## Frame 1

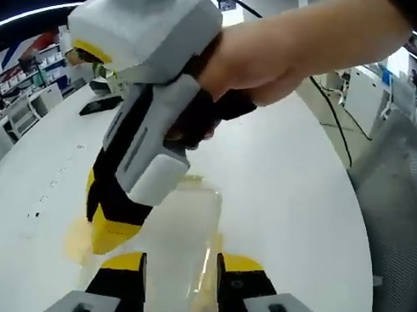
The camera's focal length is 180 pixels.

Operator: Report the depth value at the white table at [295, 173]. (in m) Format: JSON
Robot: {"result_m": 0.277}
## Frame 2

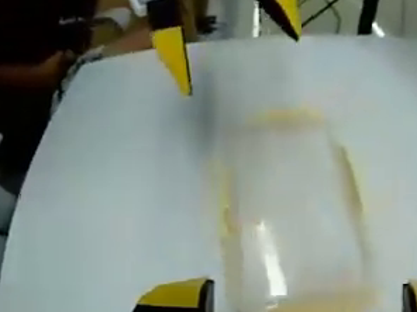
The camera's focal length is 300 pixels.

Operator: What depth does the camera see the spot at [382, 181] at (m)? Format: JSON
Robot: {"result_m": 0.221}
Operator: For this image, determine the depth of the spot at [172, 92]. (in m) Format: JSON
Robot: {"result_m": 0.348}
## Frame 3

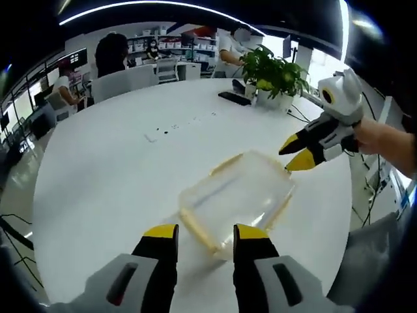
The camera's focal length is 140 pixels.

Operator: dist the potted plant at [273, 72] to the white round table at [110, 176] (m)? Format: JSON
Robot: {"result_m": 0.721}
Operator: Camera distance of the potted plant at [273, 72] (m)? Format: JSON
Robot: {"result_m": 0.481}
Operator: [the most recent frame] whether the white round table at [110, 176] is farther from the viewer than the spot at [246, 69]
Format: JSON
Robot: {"result": false}
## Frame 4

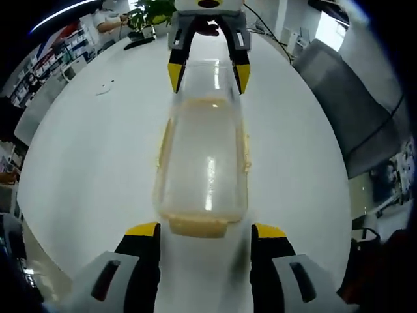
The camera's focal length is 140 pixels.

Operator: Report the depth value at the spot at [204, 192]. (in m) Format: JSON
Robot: {"result_m": 0.162}
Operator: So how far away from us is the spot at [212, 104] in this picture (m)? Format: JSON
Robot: {"result_m": 0.224}
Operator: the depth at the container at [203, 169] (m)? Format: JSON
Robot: {"result_m": 0.175}
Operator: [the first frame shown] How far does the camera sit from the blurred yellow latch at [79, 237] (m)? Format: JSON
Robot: {"result_m": 0.194}
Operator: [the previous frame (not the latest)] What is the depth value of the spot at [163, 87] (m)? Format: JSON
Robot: {"result_m": 0.743}
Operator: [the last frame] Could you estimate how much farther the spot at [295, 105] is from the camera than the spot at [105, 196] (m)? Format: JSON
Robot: {"result_m": 0.077}
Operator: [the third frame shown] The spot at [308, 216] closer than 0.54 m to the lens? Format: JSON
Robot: {"result": true}
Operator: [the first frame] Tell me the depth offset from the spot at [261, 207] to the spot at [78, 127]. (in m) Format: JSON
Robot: {"result_m": 0.223}
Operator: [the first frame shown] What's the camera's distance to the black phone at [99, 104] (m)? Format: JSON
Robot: {"result_m": 0.550}
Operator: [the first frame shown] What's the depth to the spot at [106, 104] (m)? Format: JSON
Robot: {"result_m": 0.541}
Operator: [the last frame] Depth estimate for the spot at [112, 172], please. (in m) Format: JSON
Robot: {"result_m": 0.172}
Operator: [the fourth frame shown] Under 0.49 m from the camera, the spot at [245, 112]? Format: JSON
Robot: {"result": true}
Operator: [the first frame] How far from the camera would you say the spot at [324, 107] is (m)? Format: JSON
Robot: {"result_m": 2.257}
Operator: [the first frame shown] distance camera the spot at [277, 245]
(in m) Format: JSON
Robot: {"result_m": 0.190}
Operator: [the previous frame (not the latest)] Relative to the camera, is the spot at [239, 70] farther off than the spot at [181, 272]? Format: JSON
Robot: {"result": true}
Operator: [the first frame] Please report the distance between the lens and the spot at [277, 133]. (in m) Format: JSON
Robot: {"result_m": 0.366}
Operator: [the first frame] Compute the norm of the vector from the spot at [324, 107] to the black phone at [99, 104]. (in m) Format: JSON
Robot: {"result_m": 2.830}
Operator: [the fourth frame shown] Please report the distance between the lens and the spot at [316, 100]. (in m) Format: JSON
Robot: {"result_m": 0.254}
